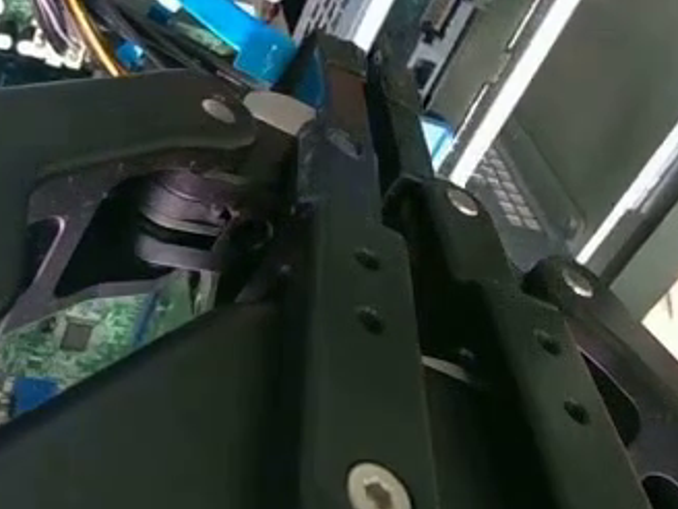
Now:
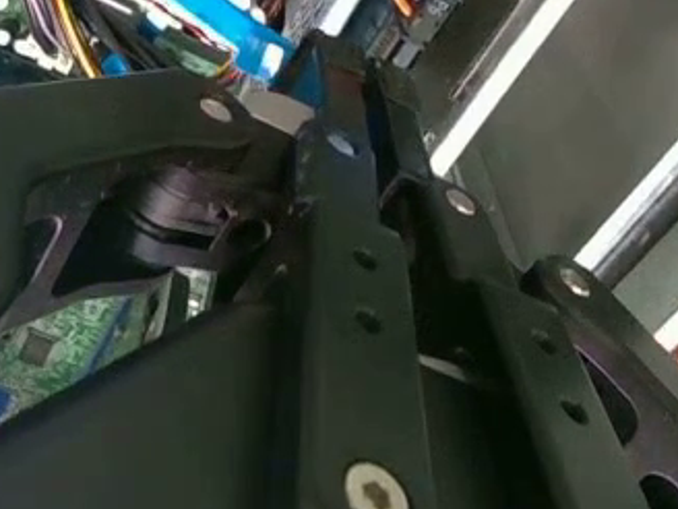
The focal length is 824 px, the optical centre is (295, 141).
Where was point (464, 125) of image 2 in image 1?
[519, 73]
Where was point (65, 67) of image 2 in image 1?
[75, 62]
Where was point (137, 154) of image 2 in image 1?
on the gripper
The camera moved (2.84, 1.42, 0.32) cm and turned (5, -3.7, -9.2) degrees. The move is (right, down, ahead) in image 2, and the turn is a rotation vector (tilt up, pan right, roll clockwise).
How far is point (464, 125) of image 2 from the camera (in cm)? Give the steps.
Same point in image 1: (519, 73)
Lens distortion: small
Without the rotation = (519, 73) rotated by (-5, 3.7, 9.2) degrees = (579, 186)
Disparity in x = 579 - 464 = 115 px
Pixels from centre = 579 - 295 = 284 px
Depth = (focal length * move right - pixels from centre * move ahead) / disparity = (824 * 2.84 - 284 * 0.32) / 115 = (2340.16 - 90.88) / 115 = 2249.28 / 115 = 19.6 cm
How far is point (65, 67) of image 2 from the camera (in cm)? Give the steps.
Same point in image 1: (75, 62)
Lens distortion: small
Without the rotation = (75, 62) rotated by (-5, 3.7, 9.2) degrees = (141, 105)
Disparity in x = 141 - 65 = 76 px
Pixels from centre = 141 - 295 = -154 px
Depth = (focal length * move right - pixels from centre * move ahead) / disparity = (824 * 2.84 - (-154) * 0.32) / 76 = (2340.16 - (-49.28)) / 76 = 2389.44 / 76 = 31.4 cm
